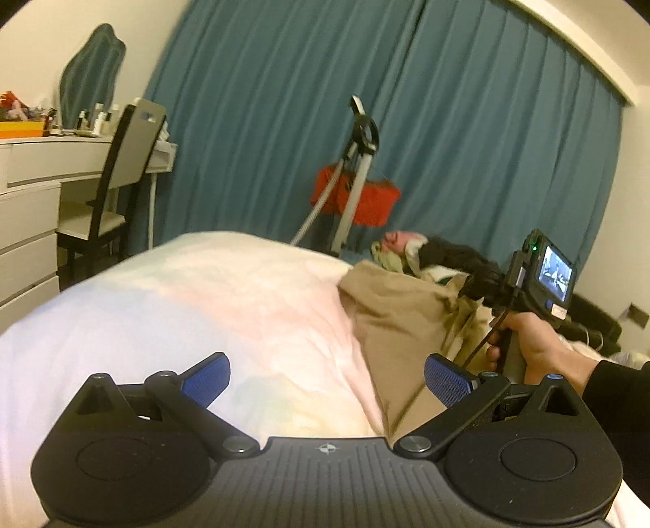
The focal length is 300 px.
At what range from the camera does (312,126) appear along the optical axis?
1433mm

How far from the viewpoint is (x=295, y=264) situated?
0.548 meters

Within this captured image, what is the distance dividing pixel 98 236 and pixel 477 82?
1.910 meters

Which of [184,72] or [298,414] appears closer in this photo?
[298,414]

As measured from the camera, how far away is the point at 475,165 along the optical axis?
1.351m

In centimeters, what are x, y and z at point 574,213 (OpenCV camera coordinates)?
(151.4, -38.6, 137.4)

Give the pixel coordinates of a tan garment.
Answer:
(390, 309)

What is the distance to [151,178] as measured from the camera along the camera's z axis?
4.595ft

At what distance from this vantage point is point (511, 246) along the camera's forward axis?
1.442 meters

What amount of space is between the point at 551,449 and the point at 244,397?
0.833 feet

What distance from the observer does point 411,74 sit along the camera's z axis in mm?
1250

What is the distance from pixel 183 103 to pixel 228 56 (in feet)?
1.257

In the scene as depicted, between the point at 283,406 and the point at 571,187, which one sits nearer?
the point at 283,406

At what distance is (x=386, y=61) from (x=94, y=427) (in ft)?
5.631

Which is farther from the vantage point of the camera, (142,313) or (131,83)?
(131,83)

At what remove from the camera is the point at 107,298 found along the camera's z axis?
0.281m

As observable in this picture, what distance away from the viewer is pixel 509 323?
0.903 feet

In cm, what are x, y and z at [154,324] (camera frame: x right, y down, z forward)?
(-19.1, 5.2, 28.4)
